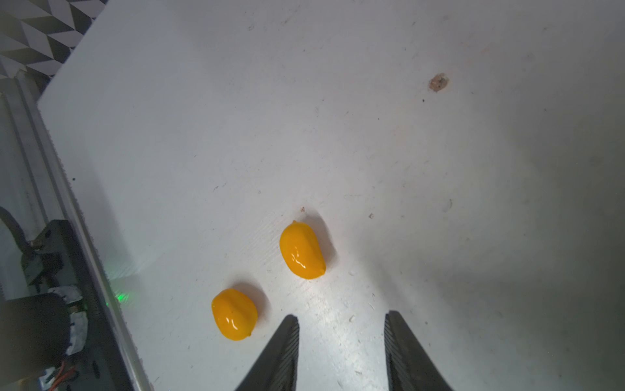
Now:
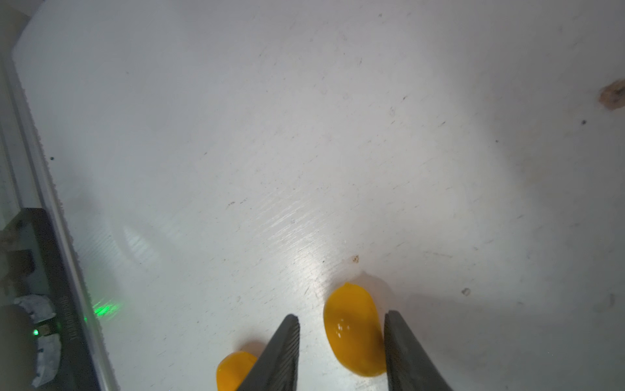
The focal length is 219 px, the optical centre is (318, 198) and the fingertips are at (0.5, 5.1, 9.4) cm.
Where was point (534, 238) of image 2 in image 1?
[405, 174]
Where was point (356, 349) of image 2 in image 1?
[305, 265]
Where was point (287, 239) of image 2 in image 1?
[256, 205]
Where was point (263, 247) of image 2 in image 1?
[240, 214]
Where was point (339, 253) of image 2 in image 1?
[291, 207]
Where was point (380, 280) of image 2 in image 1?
[318, 219]
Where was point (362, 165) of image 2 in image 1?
[301, 146]
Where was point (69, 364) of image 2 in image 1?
[94, 337]
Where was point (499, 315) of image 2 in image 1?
[391, 226]
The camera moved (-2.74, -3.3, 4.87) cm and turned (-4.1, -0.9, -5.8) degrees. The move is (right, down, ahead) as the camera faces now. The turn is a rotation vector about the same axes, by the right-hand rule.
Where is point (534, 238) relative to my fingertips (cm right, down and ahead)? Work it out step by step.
In image 1: (405, 174)
Lens distortion: small
Corrected for the turn = (405, 174) rotated by (4.1, 0.9, 5.8) degrees = (413, 167)
Shift in x = 413 - 534 = -121 px
Pixels from centre = 413 - 318 = 95 px
Depth = (focal length * move right - pixels from centre * move ahead) / shift = (219 * (-2.74) - 95 * 4.87) / (-121) = (-600.06 - 462.65) / (-121) = -1062.71 / (-121) = 8.8 cm
Right of the camera = (x - centre x) * depth / focal length = (534 - 318) * 8.8 / 219 = 8.7 cm
Down from the camera = (y - centre y) * depth / focal length = (238 - 198) * 8.8 / 219 = 1.6 cm
From the fingertips = (right, down, depth) - fingertips = (8.7, 1.6, 8.8) - (0.5, 5.1, 9.4) = (8.2, -3.5, -0.6) cm
Between the fingers? no
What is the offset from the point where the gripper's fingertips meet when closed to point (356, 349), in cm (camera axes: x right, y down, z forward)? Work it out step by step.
In image 1: (305, 265)
Lens distortion: small
Corrected for the turn = (305, 265) rotated by (4.1, 0.9, 5.8) degrees = (303, 247)
Shift in y = 247 - 349 = -102 px
Pixels from centre = 247 - 198 = 49 px
Depth = (focal length * move down - pixels from centre * move ahead) / shift = (219 * (-3.3) - 49 * 4.87) / (-102) = (-722.7 - 238.63) / (-102) = -961.33 / (-102) = 9.4 cm
Right of the camera ~ 1.6 cm
Down from the camera ~ 6.0 cm
From the fingertips = (right, down, depth) - fingertips = (1.6, 6.0, 9.4) - (0.5, 5.1, 9.4) = (1.1, 0.9, 0.0) cm
Between the fingers? yes
